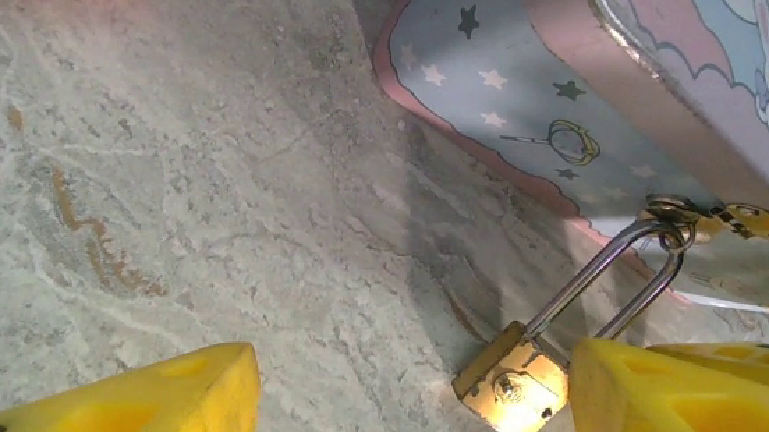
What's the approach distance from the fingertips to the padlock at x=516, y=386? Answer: 0.037 m.
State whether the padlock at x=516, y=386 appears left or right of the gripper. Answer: Right.
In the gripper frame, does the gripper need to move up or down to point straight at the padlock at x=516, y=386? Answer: Down.
